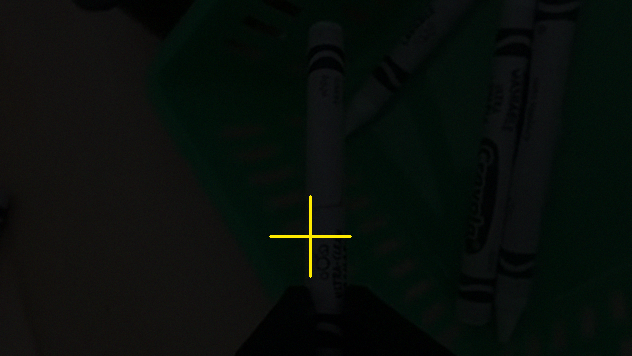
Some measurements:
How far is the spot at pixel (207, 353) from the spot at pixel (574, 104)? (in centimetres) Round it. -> 12
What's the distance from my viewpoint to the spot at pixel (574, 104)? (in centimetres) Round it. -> 16
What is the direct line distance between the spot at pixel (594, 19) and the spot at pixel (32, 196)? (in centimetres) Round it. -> 17
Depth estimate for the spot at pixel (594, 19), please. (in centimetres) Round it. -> 16
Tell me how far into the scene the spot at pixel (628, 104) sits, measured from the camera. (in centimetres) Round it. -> 16
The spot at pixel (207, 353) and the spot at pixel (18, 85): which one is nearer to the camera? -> spot at pixel (207, 353)
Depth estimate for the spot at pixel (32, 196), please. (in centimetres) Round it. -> 16
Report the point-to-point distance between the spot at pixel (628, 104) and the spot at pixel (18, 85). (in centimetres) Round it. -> 18
